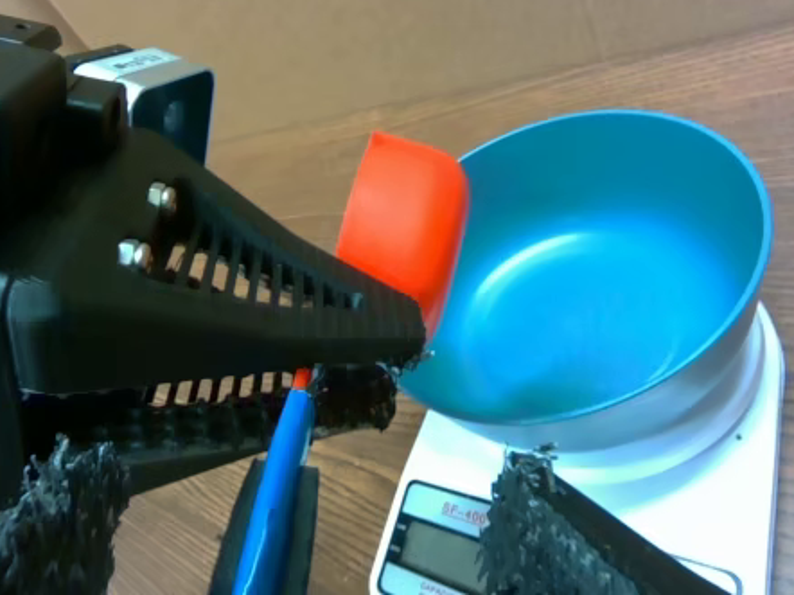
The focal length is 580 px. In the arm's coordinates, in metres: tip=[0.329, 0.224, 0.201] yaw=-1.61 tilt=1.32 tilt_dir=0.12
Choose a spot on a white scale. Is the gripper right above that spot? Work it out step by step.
White scale: at (687, 484)
Where the gripper would land: (311, 482)
Offset right in the picture ≈ 0.058 m
Offset up in the picture ≈ 0.067 m
Picture right, in the arm's axes = (cos(yaw), sin(yaw)) = (cos(-1.61), sin(-1.61)) = (-0.039, -0.999)
Picture up, in the arm's axes = (-sin(yaw), cos(yaw)) = (0.999, -0.039)
Move = offset right × picture right + offset up × picture up = 0.058 × (-0.039, -0.999) + 0.067 × (0.999, -0.039) = (0.065, -0.061) m
New position = tip + move = (0.329, 0.224) + (0.065, -0.061) = (0.394, 0.163) m
Distance to move = √(0.065² + (-0.061)²) = 0.089 m
Lined up (within 0.02 m)? 0.089 ≥ 0.02, so no
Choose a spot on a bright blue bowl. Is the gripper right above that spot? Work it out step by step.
Bright blue bowl: at (615, 256)
Where the gripper would land: (311, 482)
Offset right in the picture ≈ 0.075 m
Offset up in the picture ≈ 0.180 m
Picture right, in the arm's axes = (cos(yaw), sin(yaw)) = (cos(-1.61), sin(-1.61)) = (-0.039, -0.999)
Picture up, in the arm's axes = (-sin(yaw), cos(yaw)) = (0.999, -0.039)
Move = offset right × picture right + offset up × picture up = 0.075 × (-0.039, -0.999) + 0.180 × (0.999, -0.039) = (0.177, -0.082) m
New position = tip + move = (0.329, 0.224) + (0.177, -0.082) = (0.506, 0.142) m
Distance to move = √(0.177² + (-0.082)²) = 0.195 m
Lined up (within 0.02 m)? 0.195 ≥ 0.02, so no
